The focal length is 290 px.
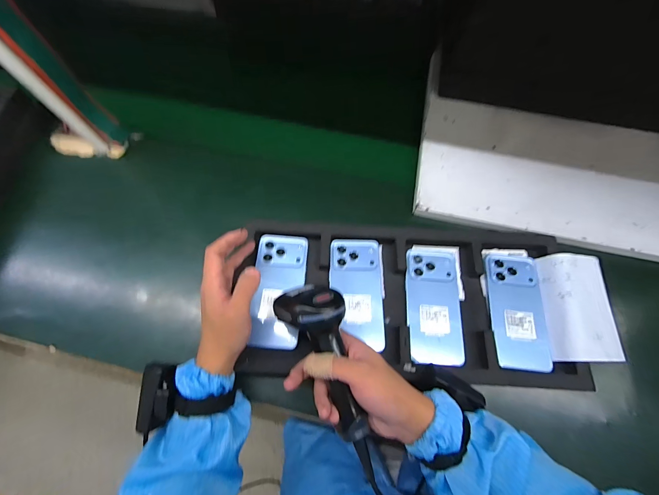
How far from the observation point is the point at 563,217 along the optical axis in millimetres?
467

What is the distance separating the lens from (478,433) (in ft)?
0.972

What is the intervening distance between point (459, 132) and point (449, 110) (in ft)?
0.156

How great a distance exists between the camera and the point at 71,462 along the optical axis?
943 millimetres

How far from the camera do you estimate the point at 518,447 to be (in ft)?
0.944

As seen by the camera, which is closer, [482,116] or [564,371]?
[564,371]

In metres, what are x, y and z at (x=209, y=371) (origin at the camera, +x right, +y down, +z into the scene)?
(-0.129, 0.132, 0.315)

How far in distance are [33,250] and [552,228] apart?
808 millimetres

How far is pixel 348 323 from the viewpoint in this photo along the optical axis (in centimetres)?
40.7

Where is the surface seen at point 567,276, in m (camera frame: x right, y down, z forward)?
(0.330, 0.041, 0.408)

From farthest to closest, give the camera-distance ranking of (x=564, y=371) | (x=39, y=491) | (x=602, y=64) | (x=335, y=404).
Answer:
(x=39, y=491) > (x=602, y=64) > (x=564, y=371) > (x=335, y=404)

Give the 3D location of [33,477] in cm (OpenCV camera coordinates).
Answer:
(-92.8, 72.2, 92.6)

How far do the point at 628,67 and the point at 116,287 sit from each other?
97.3 centimetres

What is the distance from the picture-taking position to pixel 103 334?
15.95 inches

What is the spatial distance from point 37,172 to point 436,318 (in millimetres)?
699

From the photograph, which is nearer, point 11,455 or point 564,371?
point 564,371

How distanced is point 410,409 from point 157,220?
1.494 ft

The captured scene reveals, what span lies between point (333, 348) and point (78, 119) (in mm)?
526

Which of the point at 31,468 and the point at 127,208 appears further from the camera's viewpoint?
the point at 31,468

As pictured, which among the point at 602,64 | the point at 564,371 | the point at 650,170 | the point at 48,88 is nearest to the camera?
the point at 564,371

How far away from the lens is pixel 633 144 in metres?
0.497

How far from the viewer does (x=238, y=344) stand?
0.324m

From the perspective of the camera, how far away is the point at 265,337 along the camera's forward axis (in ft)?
1.279
